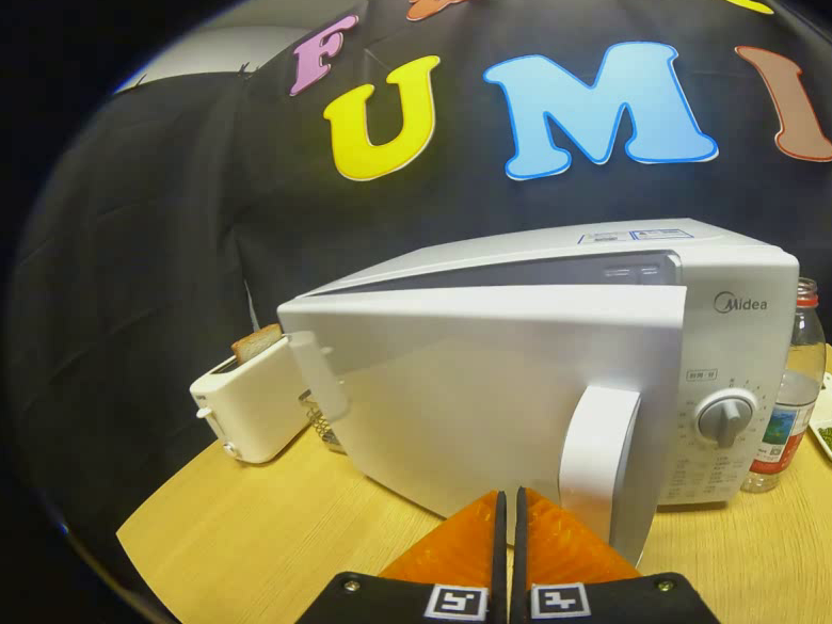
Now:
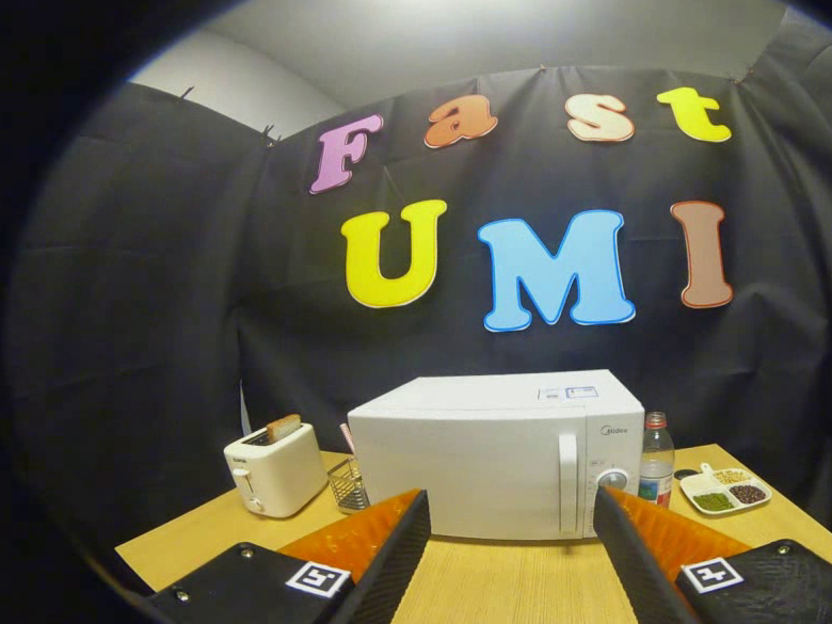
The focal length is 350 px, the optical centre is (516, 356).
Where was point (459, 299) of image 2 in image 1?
[470, 151]
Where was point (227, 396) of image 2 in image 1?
[235, 321]
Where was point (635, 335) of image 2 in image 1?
[720, 181]
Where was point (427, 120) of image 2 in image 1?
[407, 2]
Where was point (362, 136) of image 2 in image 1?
[337, 34]
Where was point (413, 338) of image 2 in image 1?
[421, 208]
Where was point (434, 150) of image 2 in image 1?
[419, 21]
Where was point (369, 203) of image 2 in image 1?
[351, 82]
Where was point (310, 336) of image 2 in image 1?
[306, 235]
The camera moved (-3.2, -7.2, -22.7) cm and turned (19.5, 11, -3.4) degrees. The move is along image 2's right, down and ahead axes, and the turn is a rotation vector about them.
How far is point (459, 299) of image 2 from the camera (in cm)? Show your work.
Same point in image 1: (470, 151)
Lens distortion: too large to triangulate
Depth ≈ 83.5 cm
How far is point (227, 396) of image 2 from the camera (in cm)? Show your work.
Same point in image 1: (235, 321)
Lens distortion: too large to triangulate
Depth ≈ 85.1 cm
